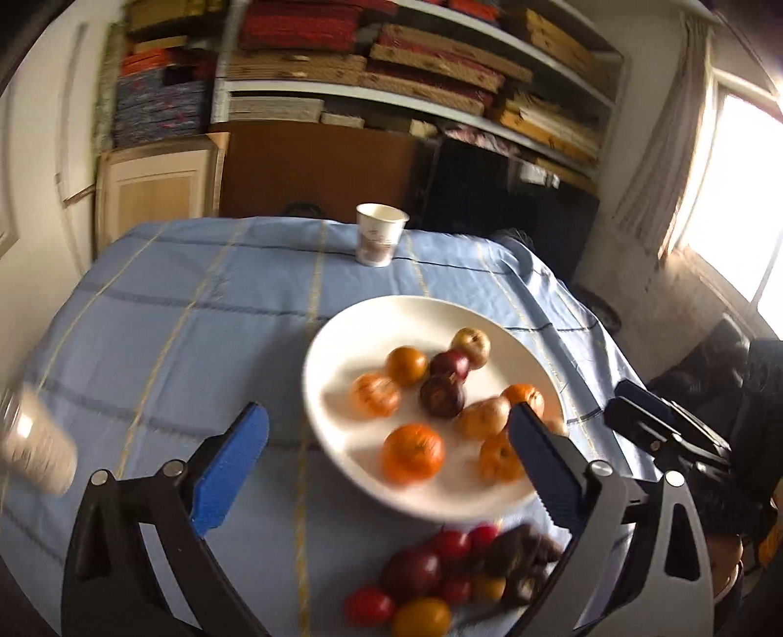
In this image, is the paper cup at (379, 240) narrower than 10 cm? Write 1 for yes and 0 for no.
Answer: 1
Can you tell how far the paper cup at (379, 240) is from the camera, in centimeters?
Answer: about 43.2 cm
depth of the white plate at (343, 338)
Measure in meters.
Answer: about 0.291 m
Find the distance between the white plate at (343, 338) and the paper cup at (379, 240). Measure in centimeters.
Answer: about 19.9 cm
